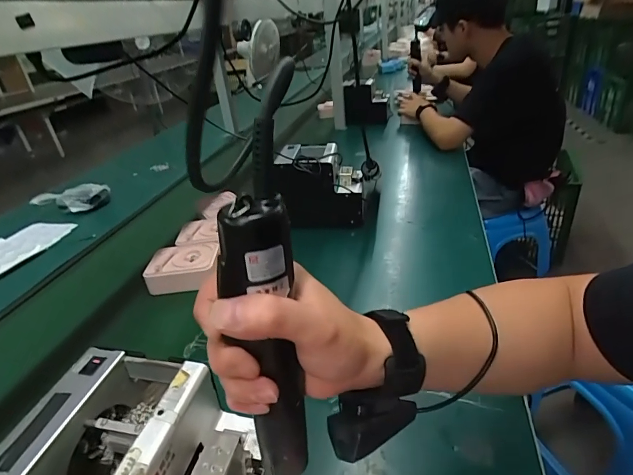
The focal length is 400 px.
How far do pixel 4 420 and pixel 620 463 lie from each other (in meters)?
1.063

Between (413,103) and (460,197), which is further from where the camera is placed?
(413,103)

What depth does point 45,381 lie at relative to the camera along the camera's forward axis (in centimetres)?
60.2

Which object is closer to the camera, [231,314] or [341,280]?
[231,314]

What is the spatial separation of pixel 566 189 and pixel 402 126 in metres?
0.788

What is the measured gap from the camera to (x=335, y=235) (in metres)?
0.847

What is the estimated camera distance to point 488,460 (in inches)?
16.25

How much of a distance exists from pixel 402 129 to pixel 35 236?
114.7 cm

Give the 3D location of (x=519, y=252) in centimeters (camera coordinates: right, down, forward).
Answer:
(84.3, 6.1, 164.6)

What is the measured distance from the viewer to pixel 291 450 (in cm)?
26.6

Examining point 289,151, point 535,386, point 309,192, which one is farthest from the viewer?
point 289,151

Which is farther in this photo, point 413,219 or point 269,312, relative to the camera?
point 413,219

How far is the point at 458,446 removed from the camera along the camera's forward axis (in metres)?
0.421

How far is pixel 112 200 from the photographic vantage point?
1110 millimetres

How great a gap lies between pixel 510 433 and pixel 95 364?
0.422 metres

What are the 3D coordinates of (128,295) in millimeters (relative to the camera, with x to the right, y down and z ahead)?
(-332, 103, 702)

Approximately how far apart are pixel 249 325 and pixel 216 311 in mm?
18

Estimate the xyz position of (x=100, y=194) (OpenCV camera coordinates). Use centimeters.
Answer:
(-58.8, -11.7, 108.1)

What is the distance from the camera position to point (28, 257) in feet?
2.823

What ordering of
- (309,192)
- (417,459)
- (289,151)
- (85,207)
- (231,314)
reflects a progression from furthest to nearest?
(85,207) → (289,151) → (309,192) → (417,459) → (231,314)

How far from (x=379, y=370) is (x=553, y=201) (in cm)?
169.7

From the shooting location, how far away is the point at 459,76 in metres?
1.977

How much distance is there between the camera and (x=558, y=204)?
1690 mm
